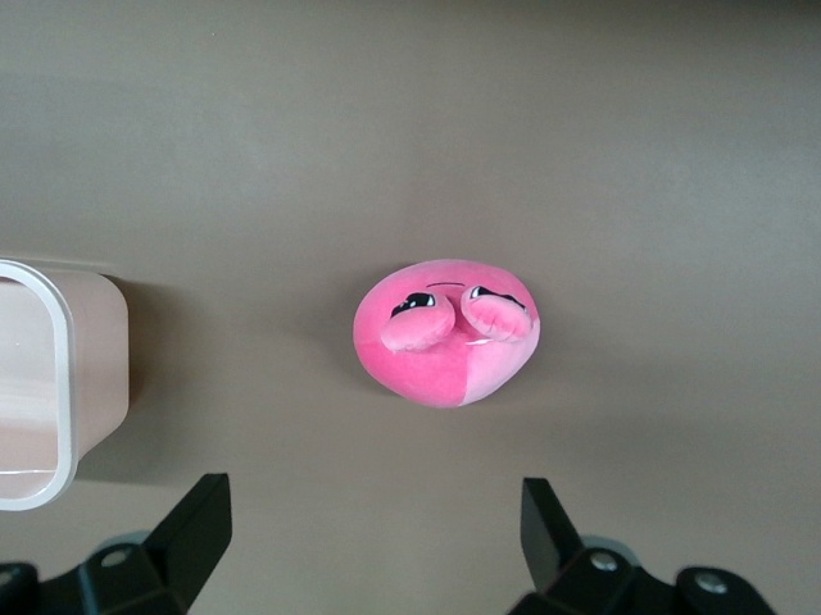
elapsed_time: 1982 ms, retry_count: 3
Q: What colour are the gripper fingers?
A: The gripper fingers are black.
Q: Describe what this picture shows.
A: A round pink plush toy with a face lies on a plain grey surface, with a pale plastic container at the left edge and two black gripper fingers at the bottom.
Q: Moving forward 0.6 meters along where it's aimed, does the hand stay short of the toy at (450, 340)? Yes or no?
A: no
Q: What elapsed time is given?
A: 1982 ms
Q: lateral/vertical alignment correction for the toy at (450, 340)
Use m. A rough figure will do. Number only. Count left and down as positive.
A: (-0.04, 0.00)
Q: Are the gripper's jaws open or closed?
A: The gripper's jaws are open.
